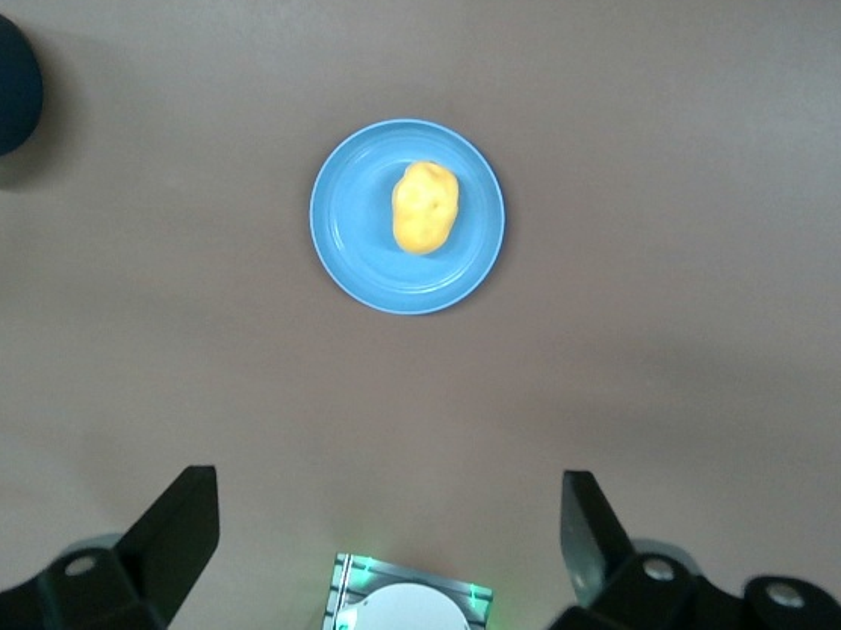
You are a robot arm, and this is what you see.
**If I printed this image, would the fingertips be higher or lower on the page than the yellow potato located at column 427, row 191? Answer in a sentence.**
In the image, the fingertips appear lower than the yellow potato located at column 427, row 191.

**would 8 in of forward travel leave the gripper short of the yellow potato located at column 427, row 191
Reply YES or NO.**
YES

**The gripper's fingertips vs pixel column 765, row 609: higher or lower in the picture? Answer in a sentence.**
The gripper's fingertips are higher in the picture.

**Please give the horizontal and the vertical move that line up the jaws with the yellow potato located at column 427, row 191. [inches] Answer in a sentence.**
For the TCP to aim directly at the yellow potato located at column 427, row 191, the required in-plane correction is 0.3 in to the right and 3.5 in up.

